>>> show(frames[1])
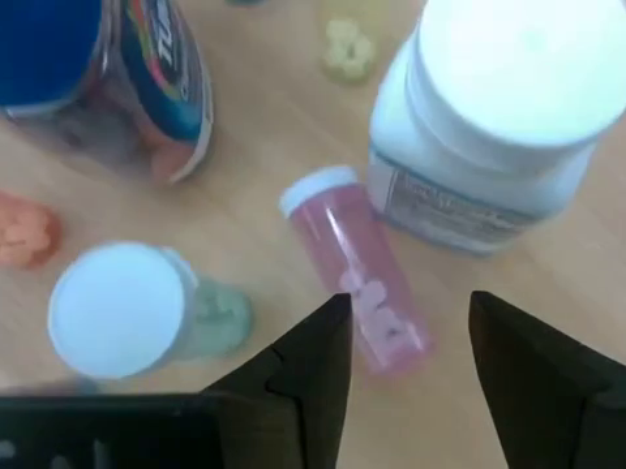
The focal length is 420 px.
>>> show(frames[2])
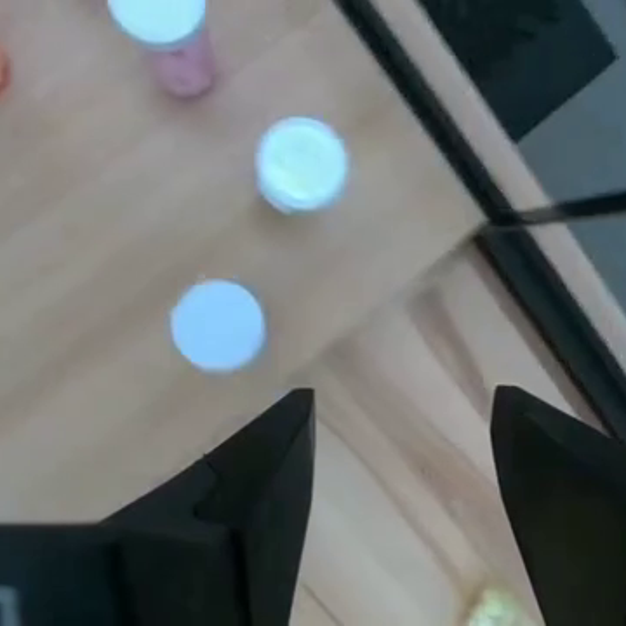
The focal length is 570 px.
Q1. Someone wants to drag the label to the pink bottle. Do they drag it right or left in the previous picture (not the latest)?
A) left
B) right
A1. A) left

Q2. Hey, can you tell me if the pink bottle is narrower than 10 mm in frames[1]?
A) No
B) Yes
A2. A) No

